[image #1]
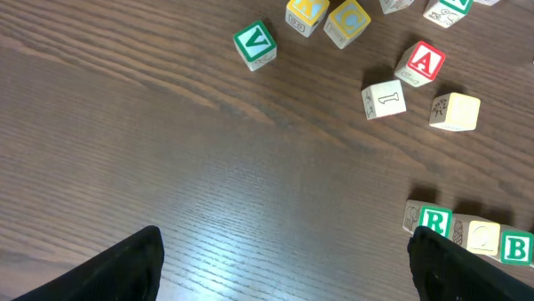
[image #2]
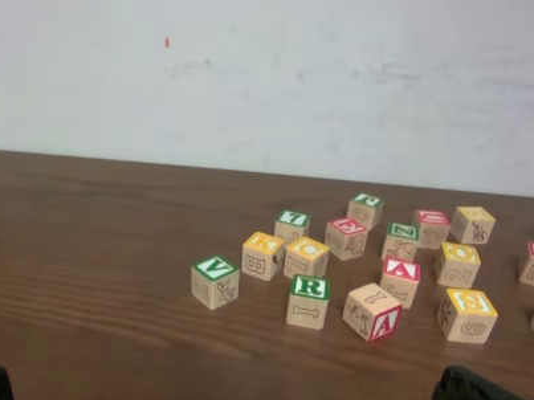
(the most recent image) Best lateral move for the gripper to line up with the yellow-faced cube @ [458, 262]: right.
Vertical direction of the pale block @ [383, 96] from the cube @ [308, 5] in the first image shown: down
